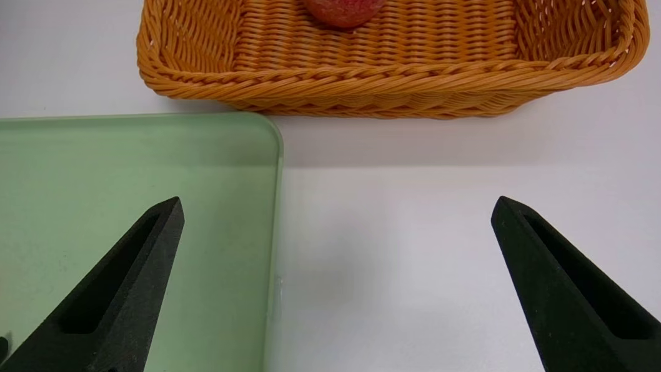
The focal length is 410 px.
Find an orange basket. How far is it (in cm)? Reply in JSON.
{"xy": [252, 57], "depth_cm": 33.8}
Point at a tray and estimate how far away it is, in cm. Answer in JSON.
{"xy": [27, 191], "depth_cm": 33.8}
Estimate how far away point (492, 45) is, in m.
0.314
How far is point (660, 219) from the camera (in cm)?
27.2
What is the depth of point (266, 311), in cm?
28.3
